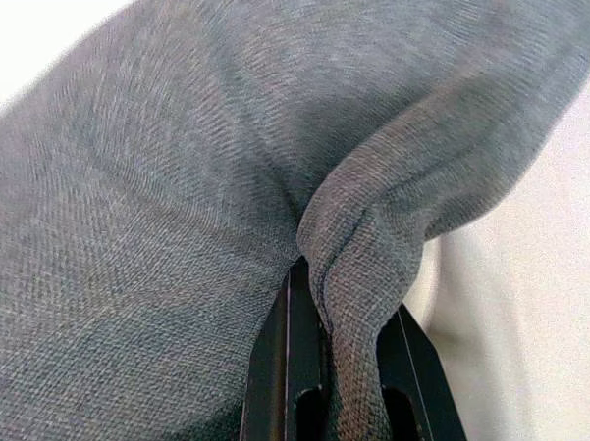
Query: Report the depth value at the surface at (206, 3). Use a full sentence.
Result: From where the picture was taken, the surface at (206, 3) is about 10.4 centimetres away.
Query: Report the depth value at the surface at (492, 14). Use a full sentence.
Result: From where the picture was taken, the surface at (492, 14) is about 10.6 centimetres away.
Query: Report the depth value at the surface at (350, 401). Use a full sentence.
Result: From where the picture was taken, the surface at (350, 401) is about 6.4 centimetres away.
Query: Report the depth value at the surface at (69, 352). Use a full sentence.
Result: From where the picture was taken, the surface at (69, 352) is about 7.5 centimetres away.
